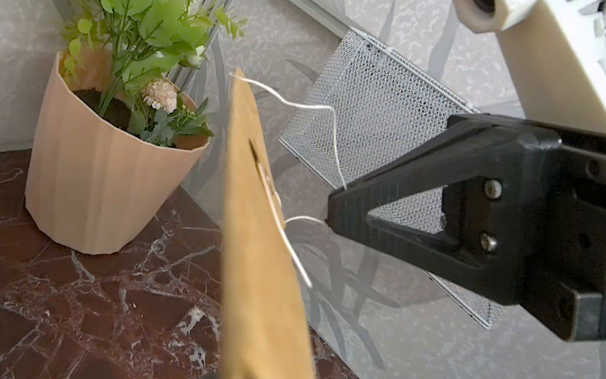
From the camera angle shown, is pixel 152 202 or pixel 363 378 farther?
pixel 363 378

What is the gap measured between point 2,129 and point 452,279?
0.62m

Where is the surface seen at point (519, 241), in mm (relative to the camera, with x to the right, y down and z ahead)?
(83, 18, 191)

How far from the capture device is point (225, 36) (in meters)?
0.77

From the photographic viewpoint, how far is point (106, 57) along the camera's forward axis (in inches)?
19.51

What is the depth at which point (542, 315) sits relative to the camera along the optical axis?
0.618 feet

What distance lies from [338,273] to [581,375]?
330 mm

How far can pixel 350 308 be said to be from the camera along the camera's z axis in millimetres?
757

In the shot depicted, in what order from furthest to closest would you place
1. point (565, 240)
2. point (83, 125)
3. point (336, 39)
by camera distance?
point (336, 39), point (83, 125), point (565, 240)

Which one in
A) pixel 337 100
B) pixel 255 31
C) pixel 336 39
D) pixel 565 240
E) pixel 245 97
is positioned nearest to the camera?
pixel 245 97

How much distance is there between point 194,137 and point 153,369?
25.3 cm

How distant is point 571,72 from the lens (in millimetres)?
183

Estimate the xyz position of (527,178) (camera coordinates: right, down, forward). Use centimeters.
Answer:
(8.4, -0.5, 18.4)

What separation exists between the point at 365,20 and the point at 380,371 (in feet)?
1.72

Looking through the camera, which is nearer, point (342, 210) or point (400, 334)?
point (342, 210)

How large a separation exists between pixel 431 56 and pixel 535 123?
0.48 metres

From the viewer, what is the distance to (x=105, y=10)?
0.41m

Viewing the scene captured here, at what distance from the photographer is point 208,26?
1.495 ft

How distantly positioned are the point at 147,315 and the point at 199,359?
79mm

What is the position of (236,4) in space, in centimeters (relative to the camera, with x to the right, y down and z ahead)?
(-12.2, -31.2, 74.8)

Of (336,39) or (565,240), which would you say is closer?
(565,240)

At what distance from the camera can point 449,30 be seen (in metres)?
0.64

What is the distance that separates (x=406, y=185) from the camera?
19.1cm
